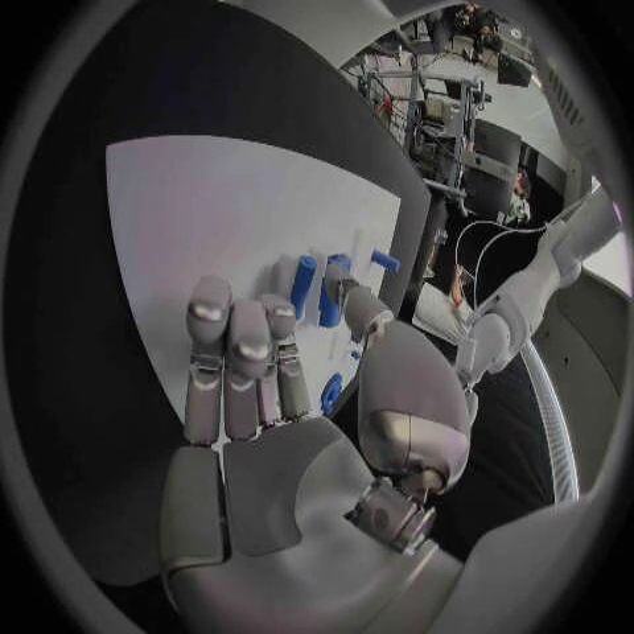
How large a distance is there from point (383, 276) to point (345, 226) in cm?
20.8

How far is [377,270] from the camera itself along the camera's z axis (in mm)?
295

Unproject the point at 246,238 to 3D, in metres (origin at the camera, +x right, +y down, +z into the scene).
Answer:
(-0.043, -0.041, 0.106)

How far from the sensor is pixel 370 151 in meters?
0.17

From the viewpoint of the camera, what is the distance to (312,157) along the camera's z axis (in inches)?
4.64

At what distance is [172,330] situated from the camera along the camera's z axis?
0.09m

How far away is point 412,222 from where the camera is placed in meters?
0.40

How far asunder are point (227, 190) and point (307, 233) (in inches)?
2.91

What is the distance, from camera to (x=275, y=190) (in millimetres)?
107

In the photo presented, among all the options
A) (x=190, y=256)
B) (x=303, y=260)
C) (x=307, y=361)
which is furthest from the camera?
(x=307, y=361)

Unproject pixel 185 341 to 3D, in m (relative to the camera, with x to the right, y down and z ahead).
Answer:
(-0.083, 0.013, 0.097)

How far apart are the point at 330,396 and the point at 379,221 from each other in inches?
10.52

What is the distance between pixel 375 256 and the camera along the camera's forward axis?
0.796ft

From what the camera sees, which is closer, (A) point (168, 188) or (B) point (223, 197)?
(A) point (168, 188)

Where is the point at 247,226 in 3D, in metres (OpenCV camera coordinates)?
(-0.042, -0.046, 0.103)

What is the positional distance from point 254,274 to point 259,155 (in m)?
0.07

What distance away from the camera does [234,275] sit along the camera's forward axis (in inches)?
4.30

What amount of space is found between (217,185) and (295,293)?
0.09 meters

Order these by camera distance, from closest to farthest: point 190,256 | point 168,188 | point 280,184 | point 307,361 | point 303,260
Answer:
point 168,188 < point 190,256 < point 280,184 < point 303,260 < point 307,361

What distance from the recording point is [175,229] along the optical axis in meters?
0.07

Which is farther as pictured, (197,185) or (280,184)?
(280,184)

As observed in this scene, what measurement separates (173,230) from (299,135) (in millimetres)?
98
